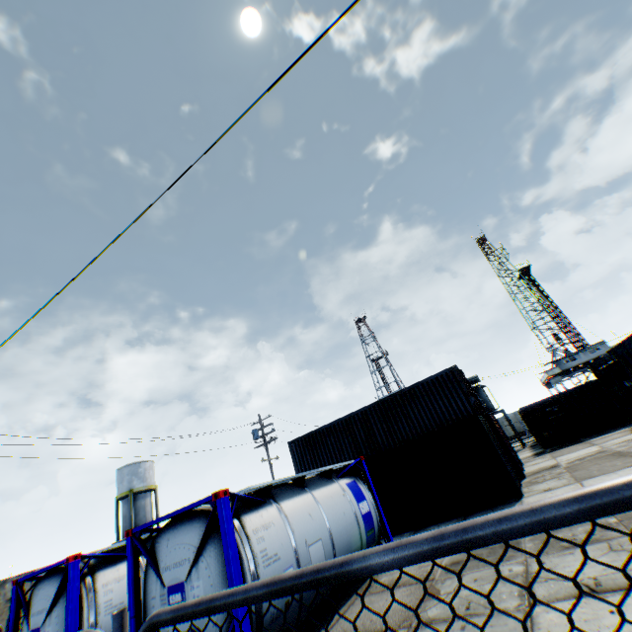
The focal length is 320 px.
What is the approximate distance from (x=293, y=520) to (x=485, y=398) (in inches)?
1190

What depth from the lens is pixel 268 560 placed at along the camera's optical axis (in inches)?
239

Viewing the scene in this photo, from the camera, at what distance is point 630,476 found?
0.78 meters

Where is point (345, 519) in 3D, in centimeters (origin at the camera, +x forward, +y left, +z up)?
(875, -81, -565)

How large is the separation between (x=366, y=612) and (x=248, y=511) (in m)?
3.28

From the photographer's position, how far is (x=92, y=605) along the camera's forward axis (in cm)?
756

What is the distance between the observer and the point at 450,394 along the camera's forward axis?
17.5 meters

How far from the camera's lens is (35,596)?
8.19 m

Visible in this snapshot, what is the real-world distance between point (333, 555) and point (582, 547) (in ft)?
28.5

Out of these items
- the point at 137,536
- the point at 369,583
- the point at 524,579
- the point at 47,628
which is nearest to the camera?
the point at 369,583

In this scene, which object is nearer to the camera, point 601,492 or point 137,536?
point 601,492

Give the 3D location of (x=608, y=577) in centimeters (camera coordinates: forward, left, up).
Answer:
(473, -438, -391)

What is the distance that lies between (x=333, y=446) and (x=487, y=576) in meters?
14.4

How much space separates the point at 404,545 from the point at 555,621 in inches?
216

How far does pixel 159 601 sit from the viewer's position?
19.6 ft

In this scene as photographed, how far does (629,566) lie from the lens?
4.80 meters

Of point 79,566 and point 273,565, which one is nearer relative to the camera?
point 273,565

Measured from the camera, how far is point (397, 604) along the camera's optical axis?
6465 mm

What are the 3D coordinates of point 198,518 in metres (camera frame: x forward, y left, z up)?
(6.26, 2.32, -4.02)

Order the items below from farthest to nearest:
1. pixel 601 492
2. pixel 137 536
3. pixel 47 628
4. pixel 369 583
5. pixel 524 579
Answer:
1. pixel 47 628
2. pixel 137 536
3. pixel 524 579
4. pixel 369 583
5. pixel 601 492

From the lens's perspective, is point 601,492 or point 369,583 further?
point 369,583

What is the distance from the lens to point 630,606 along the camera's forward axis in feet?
13.0

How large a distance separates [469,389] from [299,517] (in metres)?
12.9
